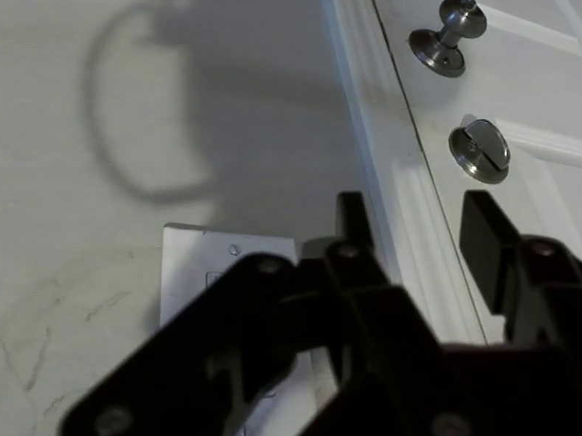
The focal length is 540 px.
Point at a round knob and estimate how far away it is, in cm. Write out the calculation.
Position in the image: (463, 18)
Edge pixels: (439, 12), (486, 22)
Span in pixels = sqrt((486 - 439)^2 + (22 - 12)^2) = 48 px
Physical span ≈ 4.8 cm
Depth = focal length * physical span / span in pixels = 540 * 4.8 / 48 = 54.0 cm
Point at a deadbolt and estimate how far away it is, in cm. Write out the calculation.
Position in the image: (480, 150)
Edge pixels: (467, 125), (498, 183)
Span in pixels = sqrt((498 - 467)^2 + (183 - 125)^2) = 66 px
Physical span ≈ 5.8 cm
Depth = focal length * physical span / span in pixels = 540 * 5.8 / 66 = 47.5 cm
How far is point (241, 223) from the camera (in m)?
0.325
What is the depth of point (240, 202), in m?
0.334
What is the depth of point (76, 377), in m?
0.240
